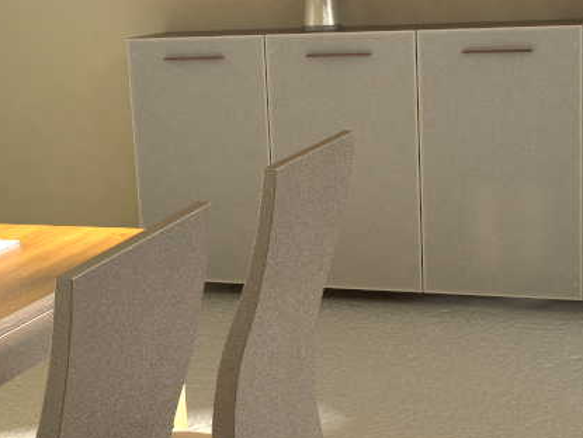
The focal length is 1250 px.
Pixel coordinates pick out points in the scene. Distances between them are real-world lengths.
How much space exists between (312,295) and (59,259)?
0.49 metres

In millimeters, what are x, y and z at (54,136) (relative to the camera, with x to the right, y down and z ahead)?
(-1042, -361, 5440)

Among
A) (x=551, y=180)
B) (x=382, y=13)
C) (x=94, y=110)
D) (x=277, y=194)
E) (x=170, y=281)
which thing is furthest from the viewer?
(x=94, y=110)

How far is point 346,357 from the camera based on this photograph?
409 cm

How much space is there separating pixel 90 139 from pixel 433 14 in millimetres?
1603

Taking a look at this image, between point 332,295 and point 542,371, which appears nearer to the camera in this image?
point 542,371

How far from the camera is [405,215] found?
4.60 m

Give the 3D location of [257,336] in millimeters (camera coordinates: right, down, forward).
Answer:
(-49, 168, 1788)

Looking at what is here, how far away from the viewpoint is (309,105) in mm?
4636

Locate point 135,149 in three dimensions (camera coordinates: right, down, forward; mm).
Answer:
(-619, -276, 4927)

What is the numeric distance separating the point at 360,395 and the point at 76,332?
2.64 m

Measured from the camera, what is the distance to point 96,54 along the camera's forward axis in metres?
5.28

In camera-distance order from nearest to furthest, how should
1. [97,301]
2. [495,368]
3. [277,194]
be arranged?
1. [97,301]
2. [277,194]
3. [495,368]

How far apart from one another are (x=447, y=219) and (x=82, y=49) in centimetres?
180

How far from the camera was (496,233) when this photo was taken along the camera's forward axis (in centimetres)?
449

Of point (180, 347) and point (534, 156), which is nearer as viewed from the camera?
point (180, 347)

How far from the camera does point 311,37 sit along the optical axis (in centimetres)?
458

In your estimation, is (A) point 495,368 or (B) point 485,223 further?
(B) point 485,223

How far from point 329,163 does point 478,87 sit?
261cm

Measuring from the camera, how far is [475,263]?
4.54 m

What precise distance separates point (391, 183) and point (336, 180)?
2.66 meters

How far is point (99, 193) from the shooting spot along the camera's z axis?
5.42 meters

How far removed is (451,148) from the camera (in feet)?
14.7
